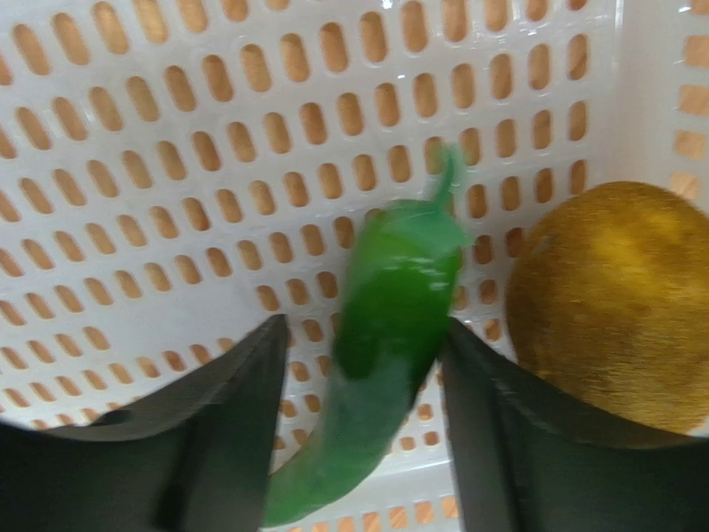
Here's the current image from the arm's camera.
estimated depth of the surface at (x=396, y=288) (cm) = 11.6
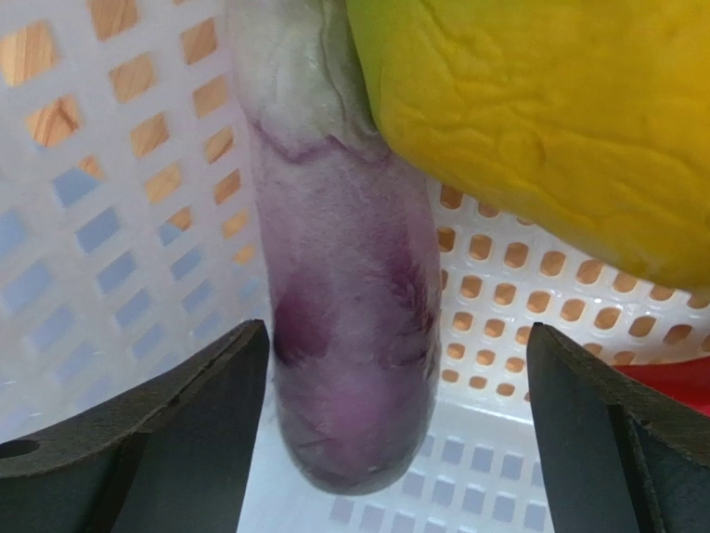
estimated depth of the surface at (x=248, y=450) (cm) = 13.2
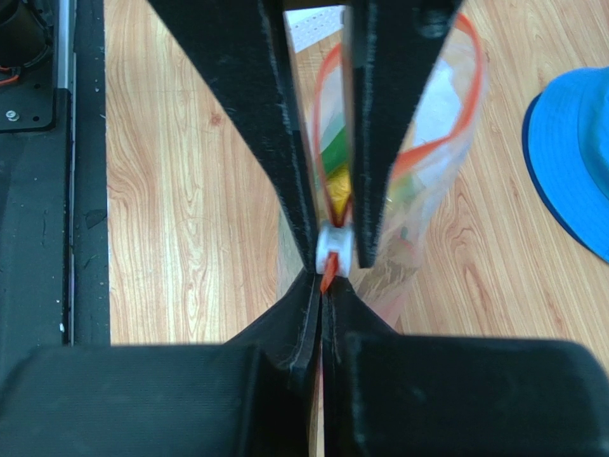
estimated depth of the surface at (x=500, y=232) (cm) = 44.2
